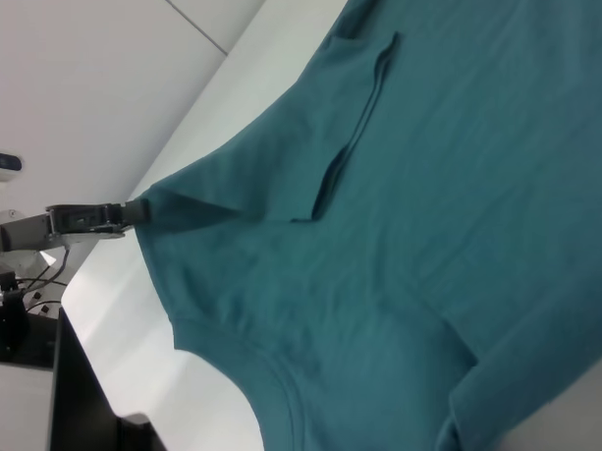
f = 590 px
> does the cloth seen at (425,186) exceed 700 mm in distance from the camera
No.
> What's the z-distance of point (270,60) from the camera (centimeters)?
74.6
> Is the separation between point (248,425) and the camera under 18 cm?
No.
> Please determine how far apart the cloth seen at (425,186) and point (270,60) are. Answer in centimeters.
41.8
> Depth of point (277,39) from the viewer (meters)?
0.771
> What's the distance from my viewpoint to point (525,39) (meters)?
0.381
